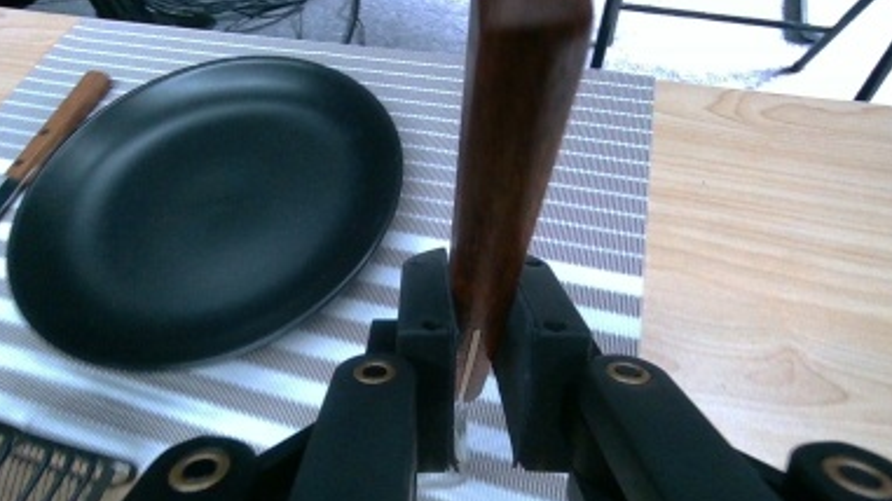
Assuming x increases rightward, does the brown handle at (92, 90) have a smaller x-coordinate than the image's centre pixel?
yes
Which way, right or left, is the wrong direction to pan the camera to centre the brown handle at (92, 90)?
right
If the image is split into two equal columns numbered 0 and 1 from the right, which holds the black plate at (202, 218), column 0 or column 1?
column 1
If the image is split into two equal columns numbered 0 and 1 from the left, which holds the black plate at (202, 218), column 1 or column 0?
column 0
